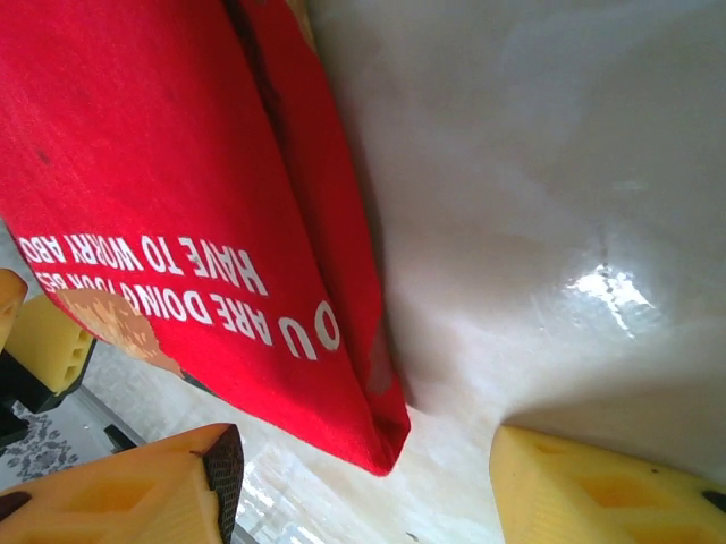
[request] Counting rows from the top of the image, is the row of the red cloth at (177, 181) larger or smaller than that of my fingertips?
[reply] smaller
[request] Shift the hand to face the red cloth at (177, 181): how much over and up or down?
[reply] left 3.3 cm, up 5.4 cm
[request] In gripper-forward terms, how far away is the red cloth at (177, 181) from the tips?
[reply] approximately 0.8 cm
